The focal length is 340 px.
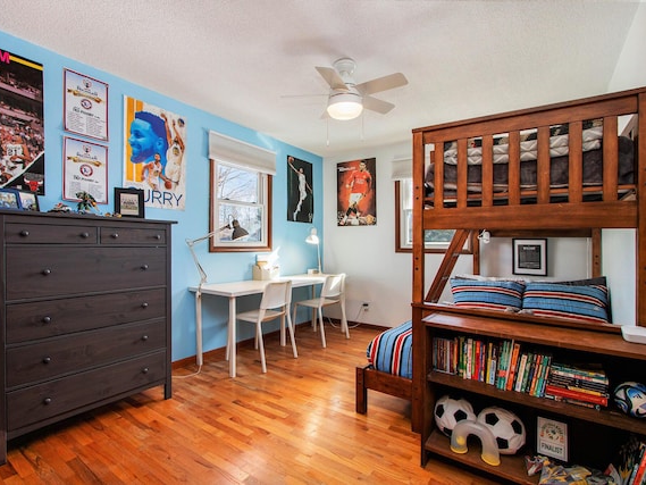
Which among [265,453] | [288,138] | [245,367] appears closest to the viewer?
[265,453]

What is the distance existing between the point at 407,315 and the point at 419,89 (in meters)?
2.69

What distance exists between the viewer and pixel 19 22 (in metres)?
1.97

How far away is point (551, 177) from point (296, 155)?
3.39 m

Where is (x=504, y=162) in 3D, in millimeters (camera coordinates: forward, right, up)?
(1767, 923, 405)

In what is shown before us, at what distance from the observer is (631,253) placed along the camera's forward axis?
2022 millimetres

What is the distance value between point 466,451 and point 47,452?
2.24 metres

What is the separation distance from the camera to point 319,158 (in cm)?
506

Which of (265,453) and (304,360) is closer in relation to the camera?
(265,453)

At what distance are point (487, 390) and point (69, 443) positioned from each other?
232cm

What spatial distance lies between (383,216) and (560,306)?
99.5 inches

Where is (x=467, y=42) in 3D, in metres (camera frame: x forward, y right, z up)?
(2.22, 0.92, 1.29)

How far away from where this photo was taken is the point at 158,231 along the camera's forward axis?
243 cm

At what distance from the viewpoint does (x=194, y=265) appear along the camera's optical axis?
3.25 meters

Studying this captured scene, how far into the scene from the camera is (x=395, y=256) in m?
4.55

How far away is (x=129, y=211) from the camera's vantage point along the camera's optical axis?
2704mm

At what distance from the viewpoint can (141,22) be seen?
6.43 ft

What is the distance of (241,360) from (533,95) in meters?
3.61

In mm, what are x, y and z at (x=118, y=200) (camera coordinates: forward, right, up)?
(2649, -1624, 334)

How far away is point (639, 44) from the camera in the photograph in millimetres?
1925

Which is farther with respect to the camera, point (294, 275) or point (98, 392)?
point (294, 275)

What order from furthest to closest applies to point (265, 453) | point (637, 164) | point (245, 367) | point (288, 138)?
point (288, 138) → point (245, 367) → point (265, 453) → point (637, 164)

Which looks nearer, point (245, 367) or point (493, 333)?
point (493, 333)
